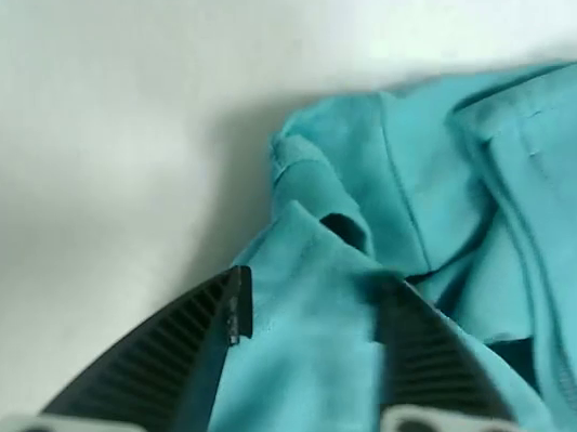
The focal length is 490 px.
From the camera, how far is the spot at pixel (458,13), in cm? Format: JSON
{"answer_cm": 15.8}

Range to the spot at pixel (78,143), in cm? Format: JSON
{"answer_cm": 15.6}

Work out how far the spot at pixel (135,52) is from the camera's viewpoint. In cm, please. Format: JSON
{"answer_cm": 15.1}

what depth is the spot at pixel (272,13) at
In cm, please. Format: JSON
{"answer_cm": 15.2}

Quick one: the spot at pixel (212,297) or the spot at pixel (537,152), which is farther out from the camera? Format: JSON
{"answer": "spot at pixel (537,152)"}

